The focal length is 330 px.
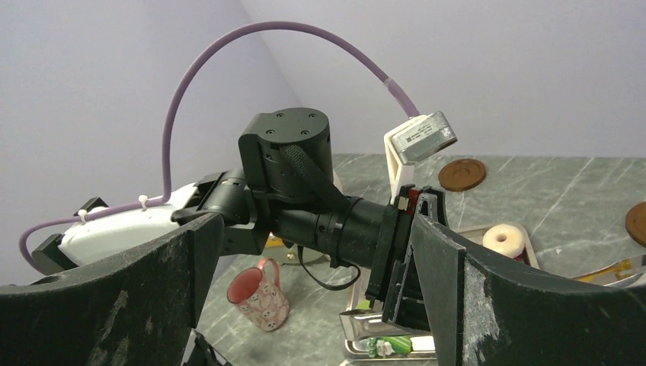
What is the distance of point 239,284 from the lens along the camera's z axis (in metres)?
0.699

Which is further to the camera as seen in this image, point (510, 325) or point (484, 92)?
point (484, 92)

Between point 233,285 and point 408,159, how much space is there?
575 mm

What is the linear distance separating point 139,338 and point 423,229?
0.099 m

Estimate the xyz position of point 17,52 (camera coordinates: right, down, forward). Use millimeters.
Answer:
(-609, -252, 640)

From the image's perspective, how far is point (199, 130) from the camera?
903mm

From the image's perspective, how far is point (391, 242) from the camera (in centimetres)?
24.6

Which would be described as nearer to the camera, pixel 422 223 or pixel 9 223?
pixel 422 223

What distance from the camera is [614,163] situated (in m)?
0.642

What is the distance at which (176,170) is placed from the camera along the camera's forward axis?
2.834ft

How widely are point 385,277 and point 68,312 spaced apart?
0.705 ft

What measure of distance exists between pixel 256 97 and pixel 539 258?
2.773 ft

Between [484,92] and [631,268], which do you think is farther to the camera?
[484,92]

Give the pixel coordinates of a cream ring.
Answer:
(503, 239)

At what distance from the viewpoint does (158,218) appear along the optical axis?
1.067ft

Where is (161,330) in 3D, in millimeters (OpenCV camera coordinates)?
(-49, 44, 96)

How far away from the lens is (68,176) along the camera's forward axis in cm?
70.5

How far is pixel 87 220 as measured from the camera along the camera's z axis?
1.228 feet
